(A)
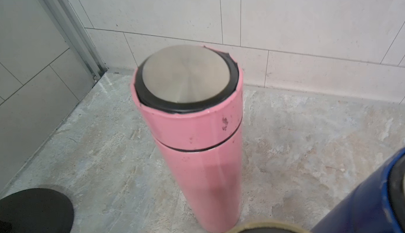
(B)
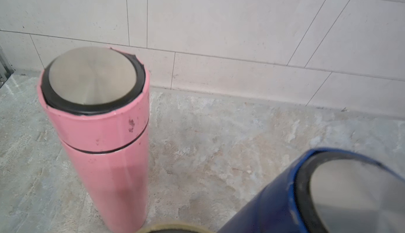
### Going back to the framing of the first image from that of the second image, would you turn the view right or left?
left

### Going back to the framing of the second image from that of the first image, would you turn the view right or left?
right

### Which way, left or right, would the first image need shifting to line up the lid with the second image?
left

